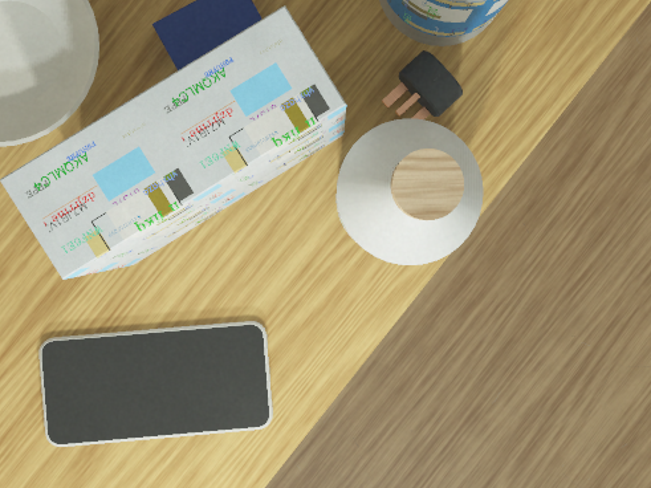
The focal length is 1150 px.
depth of the phone near column 155, row 383:
77.1 centimetres
the plug near column 426, row 86 distance from lens:
73.3 centimetres
lens-to-box near column 180, row 150 distance:
57.5 centimetres
the spot at pixel column 207, row 427 depth:
77.1 centimetres
the spot at pixel column 574, row 125 camera depth:
159.2 centimetres
